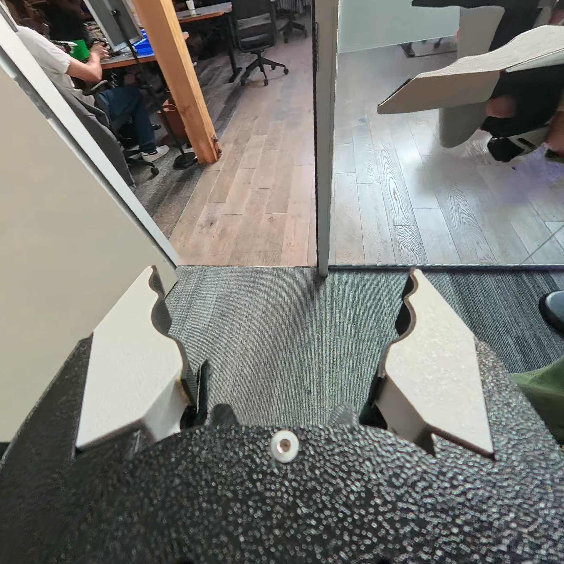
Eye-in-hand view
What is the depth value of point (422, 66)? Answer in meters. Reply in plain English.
The depth is 1.519m.
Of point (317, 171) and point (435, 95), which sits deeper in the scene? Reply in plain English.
Point (317, 171), it's more distant.
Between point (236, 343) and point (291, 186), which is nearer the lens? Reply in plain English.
Point (236, 343) is closer to the camera.
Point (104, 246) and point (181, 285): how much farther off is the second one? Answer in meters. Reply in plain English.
0.435m.
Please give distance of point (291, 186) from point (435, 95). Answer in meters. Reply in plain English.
That's roughly 1.815m.
